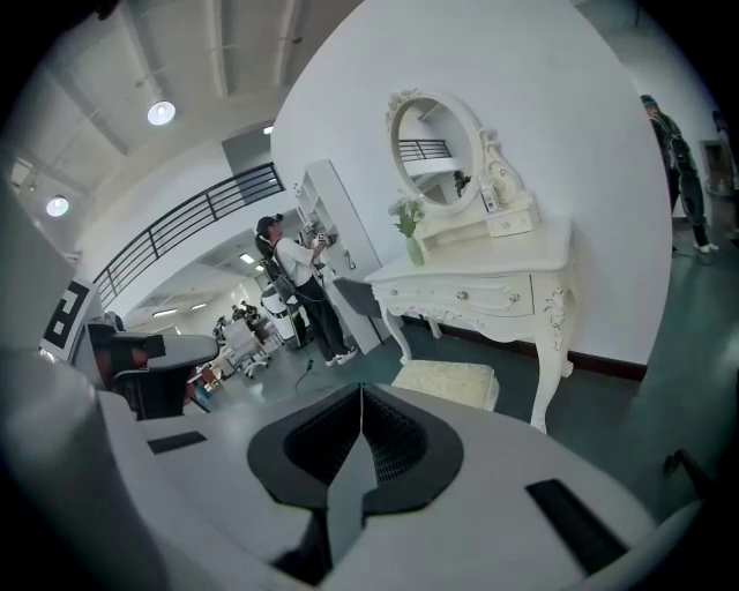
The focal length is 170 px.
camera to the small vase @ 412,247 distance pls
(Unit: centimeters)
It's 70.9 centimeters away.
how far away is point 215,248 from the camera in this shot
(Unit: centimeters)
Point 215,248 sits about 285.5 centimeters away.
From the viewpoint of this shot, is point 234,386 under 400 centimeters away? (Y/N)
Y.
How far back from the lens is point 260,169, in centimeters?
307.5 centimeters.
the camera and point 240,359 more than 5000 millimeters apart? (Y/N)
N.
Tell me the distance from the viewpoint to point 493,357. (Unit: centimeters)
Point 493,357 sits about 95.6 centimeters away.
